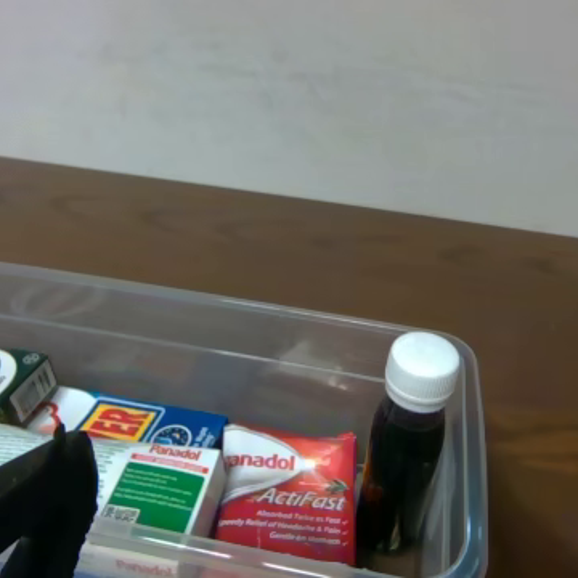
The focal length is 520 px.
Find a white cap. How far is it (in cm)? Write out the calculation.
Position in the image: (423, 370)
Opposite edges: (412, 409), (431, 334)
Apparent size = sqrt((431 - 412)**2 + (409 - 334)**2) = 77 px
Real size ~ 3.1 cm
Depth = focal length * real size / apparent size = 520 * 3.1 / 77 = 20.9 cm
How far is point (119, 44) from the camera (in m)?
0.585
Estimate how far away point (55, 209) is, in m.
0.565
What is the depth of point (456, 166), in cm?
57.4
